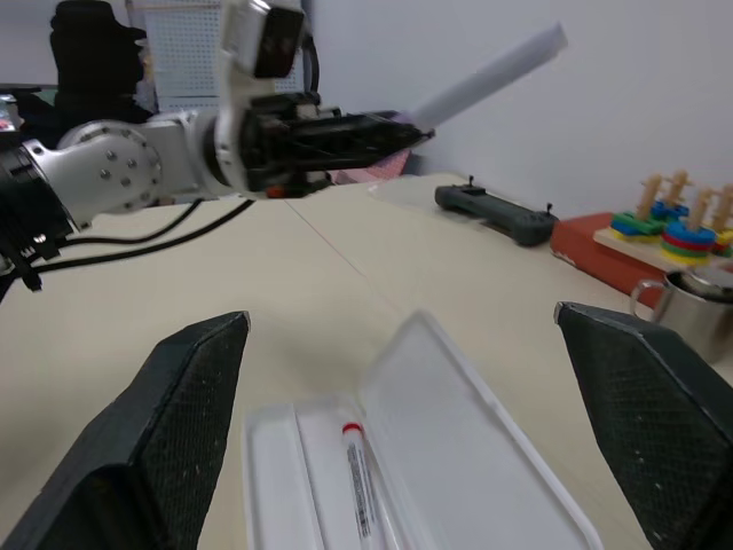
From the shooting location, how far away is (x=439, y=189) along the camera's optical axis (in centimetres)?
79.9

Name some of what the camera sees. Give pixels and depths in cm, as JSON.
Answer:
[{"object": "red marker", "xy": [361, 482], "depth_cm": 29.3}]

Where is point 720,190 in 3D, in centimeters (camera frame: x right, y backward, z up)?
(45.2, -55.9, 10.7)

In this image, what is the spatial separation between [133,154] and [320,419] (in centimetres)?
22.5

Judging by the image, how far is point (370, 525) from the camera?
0.270m

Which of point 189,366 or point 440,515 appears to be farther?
point 440,515

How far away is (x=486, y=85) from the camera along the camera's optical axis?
0.213 meters

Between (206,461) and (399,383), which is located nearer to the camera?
(206,461)

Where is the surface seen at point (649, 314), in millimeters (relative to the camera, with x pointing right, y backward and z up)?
(328, -506, -44)

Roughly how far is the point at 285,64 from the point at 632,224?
471mm

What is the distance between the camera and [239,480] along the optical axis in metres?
0.297

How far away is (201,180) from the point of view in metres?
0.285

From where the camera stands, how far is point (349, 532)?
26.7cm

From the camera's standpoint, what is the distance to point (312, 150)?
24.1 cm

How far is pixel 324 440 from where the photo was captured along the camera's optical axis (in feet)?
1.077

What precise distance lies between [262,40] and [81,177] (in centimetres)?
13.0

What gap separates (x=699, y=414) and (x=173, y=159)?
0.289 metres
